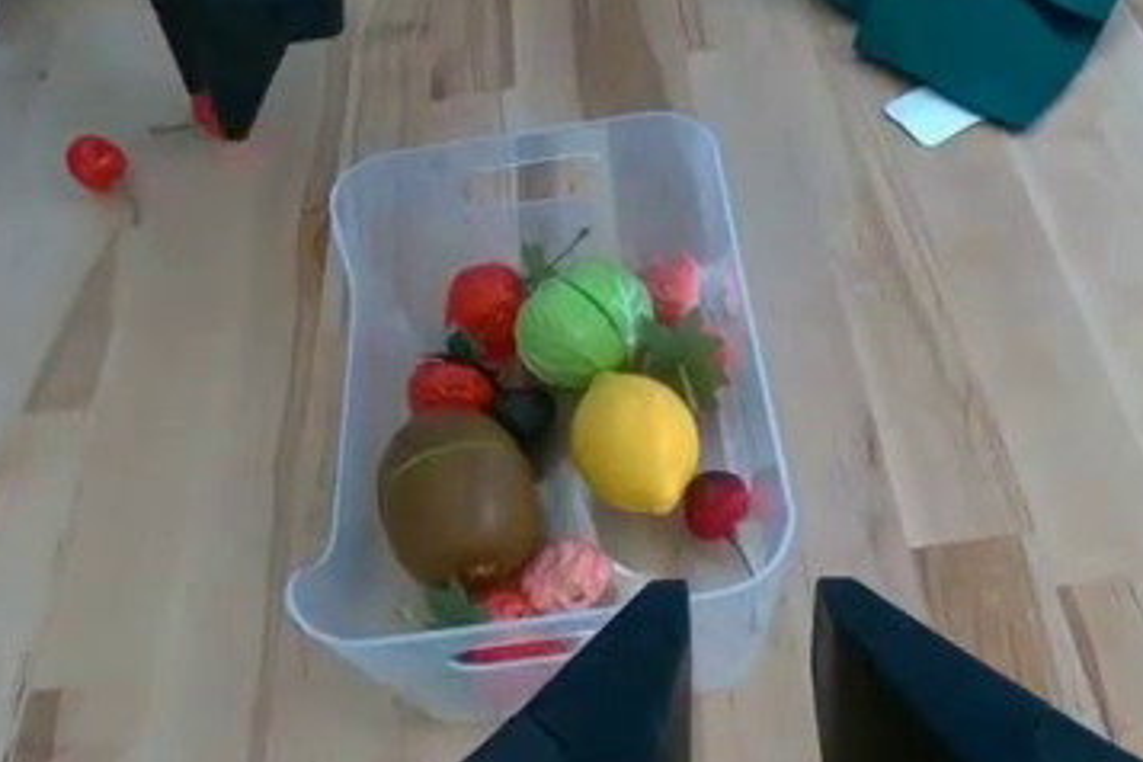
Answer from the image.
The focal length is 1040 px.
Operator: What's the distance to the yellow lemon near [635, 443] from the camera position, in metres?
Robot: 0.343 m
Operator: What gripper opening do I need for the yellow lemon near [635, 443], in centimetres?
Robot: 4.4 cm
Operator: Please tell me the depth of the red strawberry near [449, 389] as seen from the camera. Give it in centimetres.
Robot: 38.3 cm
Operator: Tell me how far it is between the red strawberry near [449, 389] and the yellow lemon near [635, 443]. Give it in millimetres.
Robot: 83 mm
